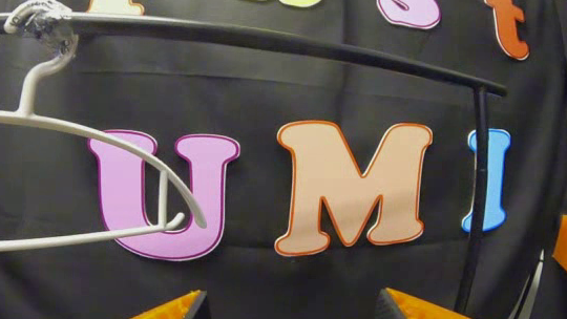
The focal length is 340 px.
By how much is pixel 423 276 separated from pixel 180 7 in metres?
0.847

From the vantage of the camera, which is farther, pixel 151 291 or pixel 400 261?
pixel 400 261

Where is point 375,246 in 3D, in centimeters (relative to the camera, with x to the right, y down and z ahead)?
(18.4, 20.1, 64.1)

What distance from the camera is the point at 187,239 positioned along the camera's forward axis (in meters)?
0.588

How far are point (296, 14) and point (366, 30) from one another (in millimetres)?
165

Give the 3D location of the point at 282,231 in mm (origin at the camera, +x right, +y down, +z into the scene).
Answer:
(-1, 152, 610)

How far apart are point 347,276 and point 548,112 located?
68.5cm

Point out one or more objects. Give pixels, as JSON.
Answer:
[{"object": "black rail", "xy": [270, 37]}]

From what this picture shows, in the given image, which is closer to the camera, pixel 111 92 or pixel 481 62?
pixel 111 92

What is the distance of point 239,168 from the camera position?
0.606 metres

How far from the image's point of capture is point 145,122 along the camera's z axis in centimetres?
59.2

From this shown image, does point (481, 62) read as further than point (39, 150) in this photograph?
Yes

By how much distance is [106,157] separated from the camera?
0.584m

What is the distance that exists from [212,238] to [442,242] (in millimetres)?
490

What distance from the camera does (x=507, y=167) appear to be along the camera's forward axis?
0.670 metres

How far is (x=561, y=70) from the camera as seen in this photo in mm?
677

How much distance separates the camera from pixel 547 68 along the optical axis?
0.695 m

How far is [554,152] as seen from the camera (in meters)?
0.636
